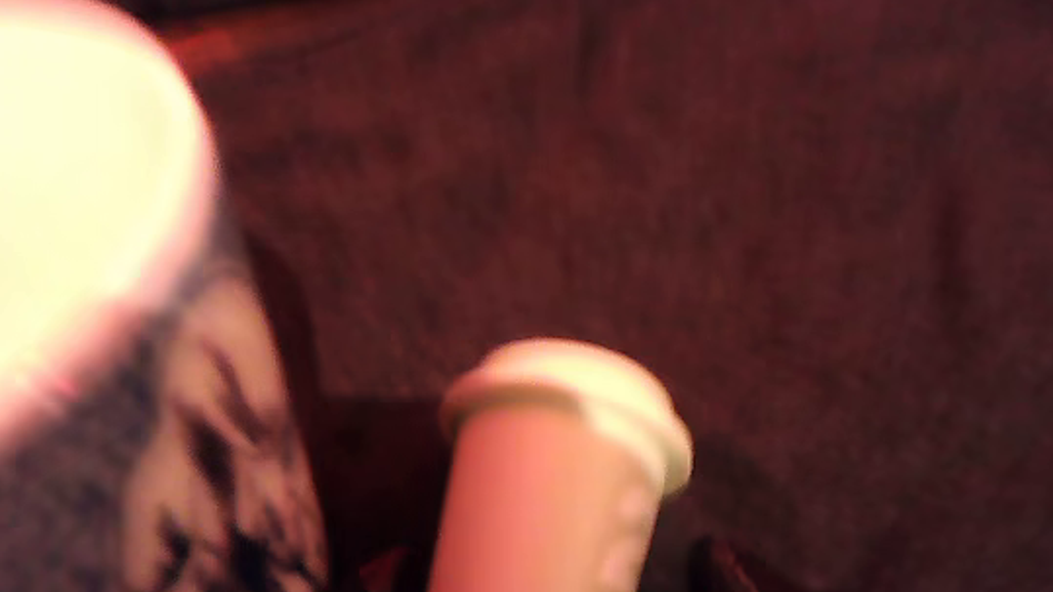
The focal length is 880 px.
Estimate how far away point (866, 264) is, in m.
0.166
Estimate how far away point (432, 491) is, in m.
0.141
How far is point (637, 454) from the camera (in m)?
0.116
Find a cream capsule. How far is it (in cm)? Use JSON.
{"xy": [555, 520], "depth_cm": 10.9}
